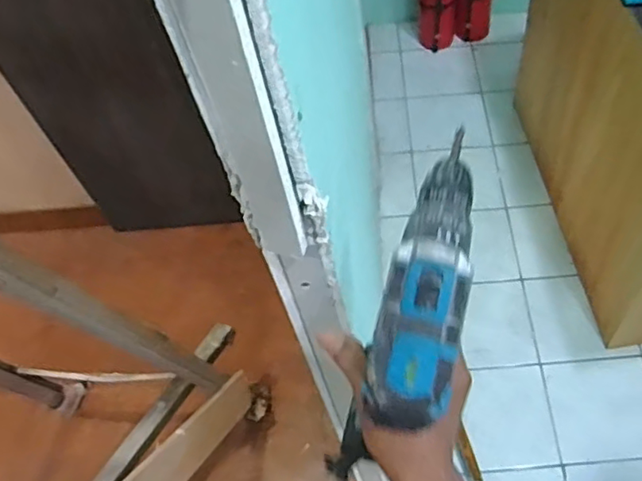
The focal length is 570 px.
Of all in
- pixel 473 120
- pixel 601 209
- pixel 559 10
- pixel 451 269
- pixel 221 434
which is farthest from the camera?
pixel 473 120

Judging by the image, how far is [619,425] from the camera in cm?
143.6

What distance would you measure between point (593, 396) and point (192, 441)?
1.079 m

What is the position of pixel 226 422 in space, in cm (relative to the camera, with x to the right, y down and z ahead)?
(-22.3, 43.9, 136.4)

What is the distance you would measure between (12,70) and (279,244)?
1.556 meters

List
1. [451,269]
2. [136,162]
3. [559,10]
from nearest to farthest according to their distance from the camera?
[451,269] → [559,10] → [136,162]

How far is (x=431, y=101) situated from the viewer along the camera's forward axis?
2.463 meters

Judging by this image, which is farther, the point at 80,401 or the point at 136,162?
the point at 136,162

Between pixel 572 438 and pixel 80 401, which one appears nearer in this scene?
pixel 572 438

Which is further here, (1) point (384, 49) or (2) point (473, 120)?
(1) point (384, 49)

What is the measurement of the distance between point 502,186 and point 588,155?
43.0 centimetres

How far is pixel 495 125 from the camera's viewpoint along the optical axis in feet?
7.330

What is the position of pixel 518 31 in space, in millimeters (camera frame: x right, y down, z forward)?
(829, -853, 2444)

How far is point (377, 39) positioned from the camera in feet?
8.762

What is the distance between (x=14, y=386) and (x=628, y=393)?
1727 millimetres

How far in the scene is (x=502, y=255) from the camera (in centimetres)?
183.1

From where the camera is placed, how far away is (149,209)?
2.022 meters

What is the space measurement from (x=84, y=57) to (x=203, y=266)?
661 mm

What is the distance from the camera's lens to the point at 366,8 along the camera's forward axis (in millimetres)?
2731

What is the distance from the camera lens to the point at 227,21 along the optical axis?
0.992 ft

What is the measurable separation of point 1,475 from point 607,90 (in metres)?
1.878

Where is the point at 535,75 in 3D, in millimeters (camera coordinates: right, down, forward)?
(730, -549, 1960)

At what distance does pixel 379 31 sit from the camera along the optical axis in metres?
2.660
